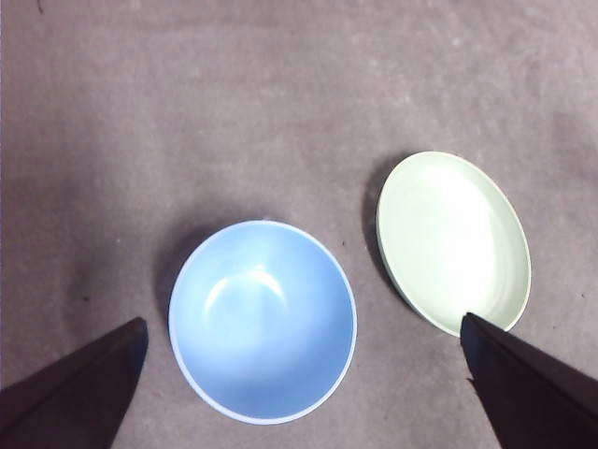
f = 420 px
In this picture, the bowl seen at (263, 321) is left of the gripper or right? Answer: left
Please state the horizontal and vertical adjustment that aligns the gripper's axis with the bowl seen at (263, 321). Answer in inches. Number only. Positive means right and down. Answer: -1.4, 4.8
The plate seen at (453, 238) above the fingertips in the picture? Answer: yes
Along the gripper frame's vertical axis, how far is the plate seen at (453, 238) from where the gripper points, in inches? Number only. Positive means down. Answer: 4.1
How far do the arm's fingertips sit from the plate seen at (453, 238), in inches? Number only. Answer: 14.7
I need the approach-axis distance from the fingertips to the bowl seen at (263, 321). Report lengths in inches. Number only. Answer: 7.5
